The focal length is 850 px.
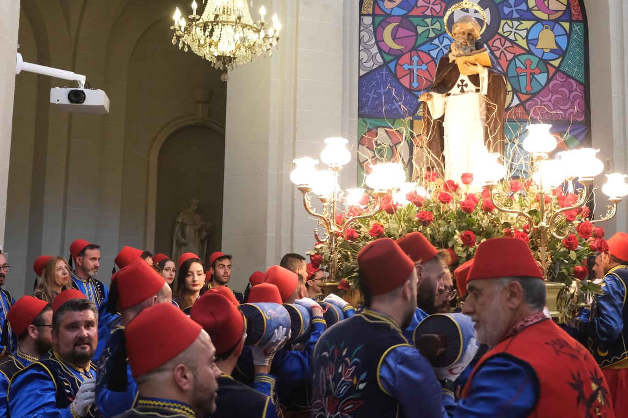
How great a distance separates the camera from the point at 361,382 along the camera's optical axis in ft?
9.74

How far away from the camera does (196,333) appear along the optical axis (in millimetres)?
2309

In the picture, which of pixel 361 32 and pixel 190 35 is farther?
pixel 361 32

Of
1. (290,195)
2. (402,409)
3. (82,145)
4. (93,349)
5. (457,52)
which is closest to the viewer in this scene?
(402,409)

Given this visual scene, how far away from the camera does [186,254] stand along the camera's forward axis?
707 centimetres

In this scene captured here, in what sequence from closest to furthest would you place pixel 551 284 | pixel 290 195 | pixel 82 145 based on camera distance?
pixel 551 284, pixel 290 195, pixel 82 145

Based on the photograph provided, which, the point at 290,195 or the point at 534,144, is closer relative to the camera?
the point at 534,144

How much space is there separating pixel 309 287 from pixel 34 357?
399 cm

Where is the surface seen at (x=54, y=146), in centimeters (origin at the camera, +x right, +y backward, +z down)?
(-474, -1558, -115)

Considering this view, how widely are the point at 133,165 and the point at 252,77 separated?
629cm

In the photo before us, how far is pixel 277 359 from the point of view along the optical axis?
167 inches

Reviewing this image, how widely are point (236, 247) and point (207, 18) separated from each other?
3107 mm

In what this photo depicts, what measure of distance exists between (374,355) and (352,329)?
0.50 ft

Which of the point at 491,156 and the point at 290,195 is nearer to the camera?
the point at 491,156

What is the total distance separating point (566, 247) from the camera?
19.4ft

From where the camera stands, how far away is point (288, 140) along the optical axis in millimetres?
11035

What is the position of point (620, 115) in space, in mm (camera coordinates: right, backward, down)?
(4287, -11637, -1313)

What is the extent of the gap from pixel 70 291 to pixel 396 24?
9.21m

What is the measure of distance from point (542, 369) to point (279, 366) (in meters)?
2.07

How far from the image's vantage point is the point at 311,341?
4.32 m

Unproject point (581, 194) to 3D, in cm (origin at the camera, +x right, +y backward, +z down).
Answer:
(197, -616, -11)

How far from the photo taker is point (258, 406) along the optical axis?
2920 mm

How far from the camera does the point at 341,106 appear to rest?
37.8 feet
